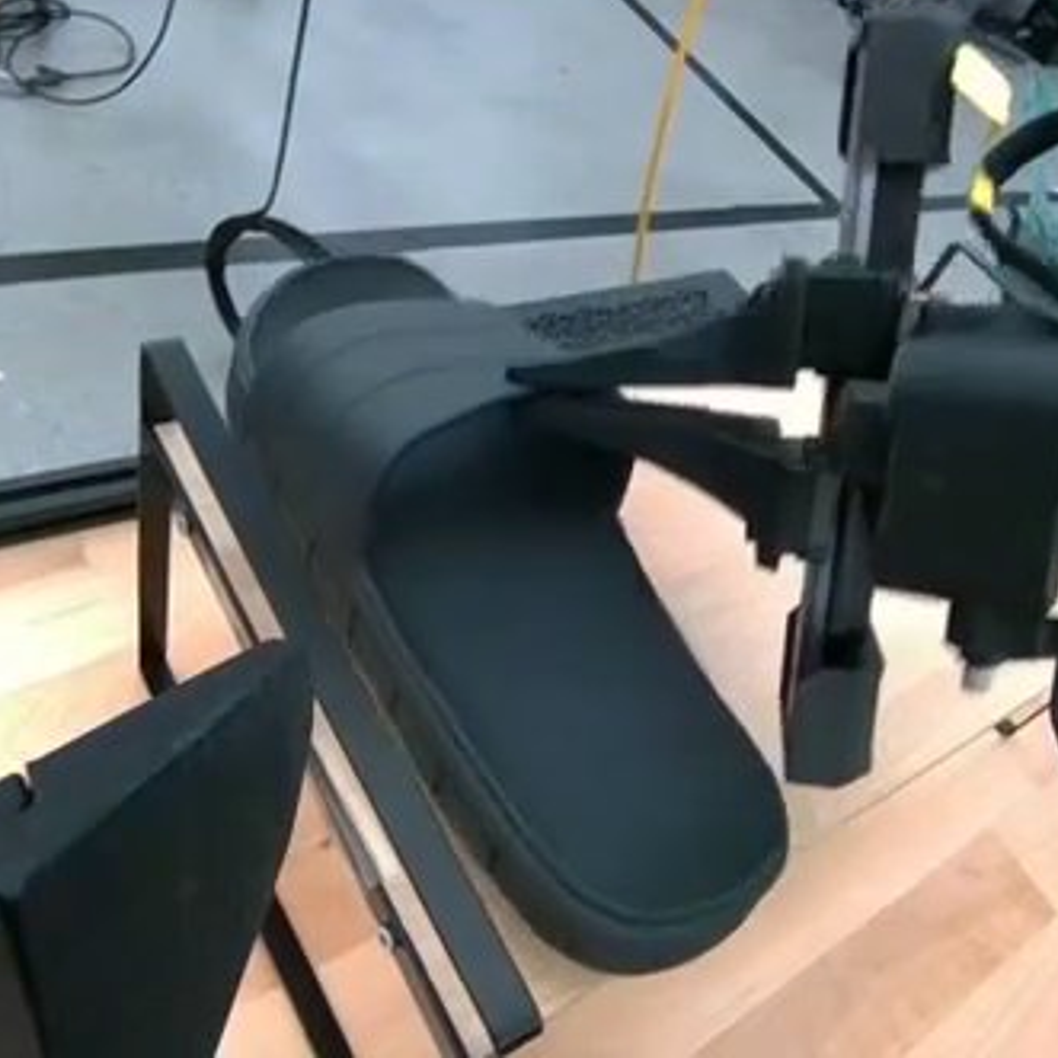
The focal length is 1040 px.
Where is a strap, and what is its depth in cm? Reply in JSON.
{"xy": [244, 225], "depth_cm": 159.2}
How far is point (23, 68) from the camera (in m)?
2.026
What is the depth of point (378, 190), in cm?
220.7
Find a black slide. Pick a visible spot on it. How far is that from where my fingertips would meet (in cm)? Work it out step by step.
Where the fingertips would meet: pixel (686, 674), depth ≈ 11.0 cm
Black slide: pixel (592, 768), depth ≈ 25.2 cm
Forward = object depth − fingertip depth = 25.2 − 11.0 = 14.2 cm
Right of the fingertips ≈ -0.9 cm
Down from the fingertips ≈ 4.8 cm
Total distance = √(forward² + right² + down²) = √(14.2² + (-0.9)² + 4.8²) = 15.0 cm
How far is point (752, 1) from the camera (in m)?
3.881
